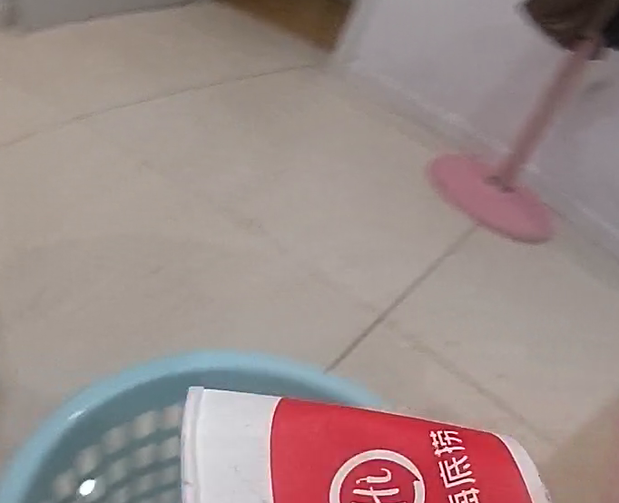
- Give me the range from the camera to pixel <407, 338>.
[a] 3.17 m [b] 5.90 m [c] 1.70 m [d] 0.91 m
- d
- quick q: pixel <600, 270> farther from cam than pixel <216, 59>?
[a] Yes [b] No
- b
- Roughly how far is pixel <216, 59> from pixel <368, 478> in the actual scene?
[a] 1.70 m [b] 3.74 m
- a
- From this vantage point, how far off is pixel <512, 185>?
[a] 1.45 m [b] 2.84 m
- a
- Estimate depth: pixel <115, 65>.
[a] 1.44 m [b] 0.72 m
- a
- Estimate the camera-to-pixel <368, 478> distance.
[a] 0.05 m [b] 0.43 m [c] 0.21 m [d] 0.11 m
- d
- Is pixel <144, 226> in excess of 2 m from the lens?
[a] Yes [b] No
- b
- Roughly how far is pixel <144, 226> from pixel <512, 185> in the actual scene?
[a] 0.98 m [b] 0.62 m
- a
